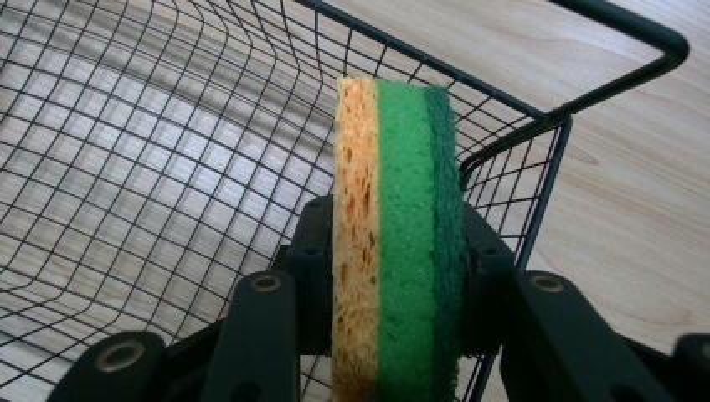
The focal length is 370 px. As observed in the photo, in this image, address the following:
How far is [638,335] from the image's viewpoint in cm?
18.7

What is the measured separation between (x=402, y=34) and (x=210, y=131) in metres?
0.114

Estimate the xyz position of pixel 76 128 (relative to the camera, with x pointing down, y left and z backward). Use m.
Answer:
(-0.035, 0.133, -0.173)

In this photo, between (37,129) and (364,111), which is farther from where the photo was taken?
(37,129)

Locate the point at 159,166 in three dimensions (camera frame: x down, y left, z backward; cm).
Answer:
(-1.6, 9.3, -17.4)

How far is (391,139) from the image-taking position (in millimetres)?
69

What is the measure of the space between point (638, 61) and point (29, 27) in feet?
1.068

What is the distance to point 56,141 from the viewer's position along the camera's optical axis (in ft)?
0.560

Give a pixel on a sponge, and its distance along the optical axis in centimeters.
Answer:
(396, 243), 6.5 centimeters

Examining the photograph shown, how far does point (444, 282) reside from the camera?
65mm

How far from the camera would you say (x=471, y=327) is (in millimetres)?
76

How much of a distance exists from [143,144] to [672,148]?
283mm

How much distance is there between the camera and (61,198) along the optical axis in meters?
0.167

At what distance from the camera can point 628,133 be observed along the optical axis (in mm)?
203

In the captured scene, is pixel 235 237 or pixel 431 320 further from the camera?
pixel 235 237

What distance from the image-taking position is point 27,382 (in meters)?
0.157

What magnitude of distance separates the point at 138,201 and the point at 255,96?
7.5 cm
